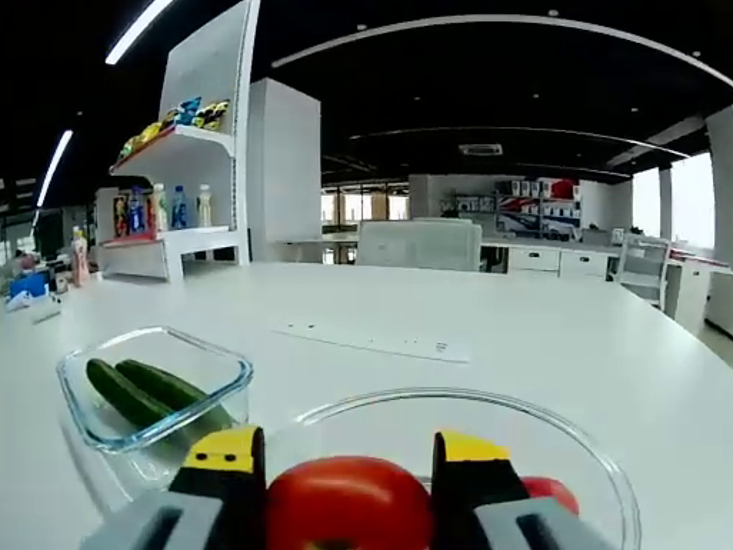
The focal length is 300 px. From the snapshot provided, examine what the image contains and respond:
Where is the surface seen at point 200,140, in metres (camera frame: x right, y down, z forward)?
(-0.598, -0.500, 0.902)

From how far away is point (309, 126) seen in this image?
323.2 cm

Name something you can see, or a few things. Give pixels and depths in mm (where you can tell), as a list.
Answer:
- rectangular glass container (90, 422)
- red tomato (346, 536): 60 mm
- paper sheet (370, 345): 384 mm
- round glass bowl (486, 403)

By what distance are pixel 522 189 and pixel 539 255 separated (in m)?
4.877

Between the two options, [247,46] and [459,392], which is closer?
[459,392]

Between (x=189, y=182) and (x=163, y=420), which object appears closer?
(x=163, y=420)

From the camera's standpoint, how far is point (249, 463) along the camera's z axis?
0.070 m

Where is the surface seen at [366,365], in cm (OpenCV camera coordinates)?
(0.1, 10.2, 33.1)

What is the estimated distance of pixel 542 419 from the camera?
204 mm

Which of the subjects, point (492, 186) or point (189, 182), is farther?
point (492, 186)

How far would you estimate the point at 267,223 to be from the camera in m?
2.738

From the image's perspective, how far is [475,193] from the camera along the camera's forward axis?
6284 mm

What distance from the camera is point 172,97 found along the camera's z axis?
45.83 inches

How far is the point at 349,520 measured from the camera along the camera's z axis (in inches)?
2.53

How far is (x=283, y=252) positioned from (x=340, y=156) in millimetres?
3505

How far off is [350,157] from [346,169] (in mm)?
268

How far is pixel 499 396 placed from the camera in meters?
0.248

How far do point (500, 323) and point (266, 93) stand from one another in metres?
3.081
